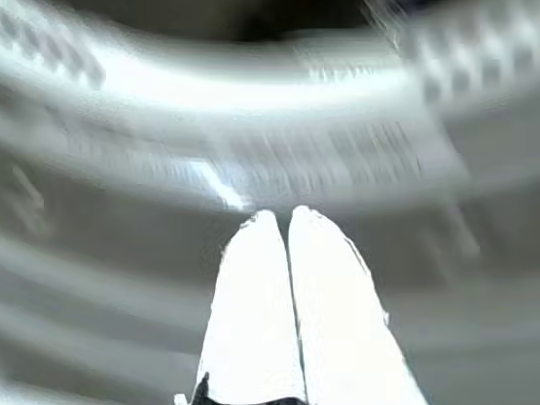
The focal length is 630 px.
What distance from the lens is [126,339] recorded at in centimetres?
23.7

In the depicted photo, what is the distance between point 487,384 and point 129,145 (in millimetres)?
143

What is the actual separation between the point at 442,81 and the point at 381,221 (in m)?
0.047

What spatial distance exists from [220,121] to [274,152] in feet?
0.067

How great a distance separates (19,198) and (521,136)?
17.3 cm

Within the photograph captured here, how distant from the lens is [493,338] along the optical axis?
204mm

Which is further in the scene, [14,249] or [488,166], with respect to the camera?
[14,249]

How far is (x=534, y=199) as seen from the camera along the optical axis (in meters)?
0.188

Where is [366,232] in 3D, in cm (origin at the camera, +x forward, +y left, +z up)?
(20.8, -3.1, -1.0)

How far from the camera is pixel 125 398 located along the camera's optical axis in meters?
0.242

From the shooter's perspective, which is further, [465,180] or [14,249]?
[14,249]

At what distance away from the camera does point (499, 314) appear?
0.204 meters

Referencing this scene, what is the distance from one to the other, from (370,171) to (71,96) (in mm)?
104

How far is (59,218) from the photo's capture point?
9.26 inches

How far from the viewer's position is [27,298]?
0.243 metres

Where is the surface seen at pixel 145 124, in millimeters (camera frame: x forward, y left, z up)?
(215, 42, 26)

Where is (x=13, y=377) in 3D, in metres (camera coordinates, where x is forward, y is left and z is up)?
(0.254, 0.108, -0.073)

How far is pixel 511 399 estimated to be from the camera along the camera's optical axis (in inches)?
7.88

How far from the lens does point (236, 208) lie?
0.216 meters
